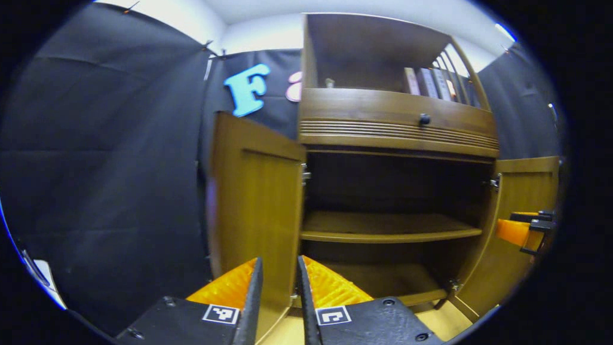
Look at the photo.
| deeper of the spot at <146, 280> and the brown wooden shoe cabinet seen at <397, 130> | The spot at <146, 280>. |
| deeper of the spot at <196, 96> and the spot at <380, 136> | The spot at <196, 96>. |
| deeper of the spot at <421, 182> and the spot at <211, 101> | The spot at <211, 101>. |
| deeper of the spot at <293, 49> and the spot at <330, 313> | The spot at <293, 49>. |
| direct distance the brown wooden shoe cabinet seen at <397, 130>–the spot at <196, 96> | 890 mm. |
